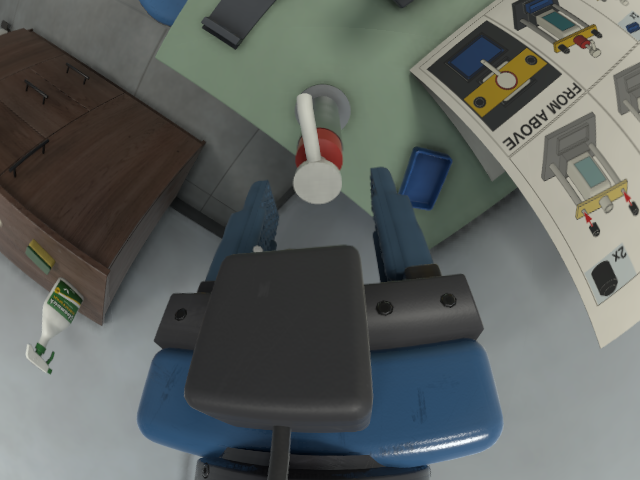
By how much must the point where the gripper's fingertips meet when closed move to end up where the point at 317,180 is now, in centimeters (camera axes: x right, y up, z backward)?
(-0.2, 0.7, 0.3)

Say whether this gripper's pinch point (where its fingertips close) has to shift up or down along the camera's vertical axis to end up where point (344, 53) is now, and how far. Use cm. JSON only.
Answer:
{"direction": "up", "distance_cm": 16.1}

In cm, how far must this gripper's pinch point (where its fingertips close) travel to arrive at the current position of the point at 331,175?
1.2

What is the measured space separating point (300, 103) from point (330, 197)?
58 millimetres

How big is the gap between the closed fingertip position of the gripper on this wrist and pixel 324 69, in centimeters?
17.1

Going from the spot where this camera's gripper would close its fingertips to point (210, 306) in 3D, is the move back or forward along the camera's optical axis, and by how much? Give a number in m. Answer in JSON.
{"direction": "back", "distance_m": 0.107}

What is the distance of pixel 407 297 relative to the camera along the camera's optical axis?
0.227 feet

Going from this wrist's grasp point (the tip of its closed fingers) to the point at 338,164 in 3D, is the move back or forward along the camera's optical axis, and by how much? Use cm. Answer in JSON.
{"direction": "forward", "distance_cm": 2.2}

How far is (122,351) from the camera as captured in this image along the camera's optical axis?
0.743 metres

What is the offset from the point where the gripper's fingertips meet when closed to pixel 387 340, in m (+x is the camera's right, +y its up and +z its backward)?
(0.015, -0.051, 0.095)

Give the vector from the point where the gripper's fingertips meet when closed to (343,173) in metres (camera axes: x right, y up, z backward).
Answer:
(0.028, 0.055, -0.171)

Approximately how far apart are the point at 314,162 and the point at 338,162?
0.119 feet

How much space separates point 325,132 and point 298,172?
4.8cm

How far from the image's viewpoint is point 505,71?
0.165m

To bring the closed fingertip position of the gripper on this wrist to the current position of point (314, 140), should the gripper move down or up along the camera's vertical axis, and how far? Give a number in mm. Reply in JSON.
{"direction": "up", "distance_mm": 26}

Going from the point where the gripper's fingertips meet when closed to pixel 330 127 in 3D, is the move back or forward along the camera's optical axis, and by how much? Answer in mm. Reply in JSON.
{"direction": "forward", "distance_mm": 29}

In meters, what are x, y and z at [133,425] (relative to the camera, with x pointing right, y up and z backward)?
(-0.634, -0.631, -0.614)

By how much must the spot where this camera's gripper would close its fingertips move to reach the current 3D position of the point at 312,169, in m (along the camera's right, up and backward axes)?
(-0.005, 0.012, 0.008)

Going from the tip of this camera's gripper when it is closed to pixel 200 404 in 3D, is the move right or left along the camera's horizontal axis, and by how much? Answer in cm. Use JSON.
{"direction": "left", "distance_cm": 2.0}

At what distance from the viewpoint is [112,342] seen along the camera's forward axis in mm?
732
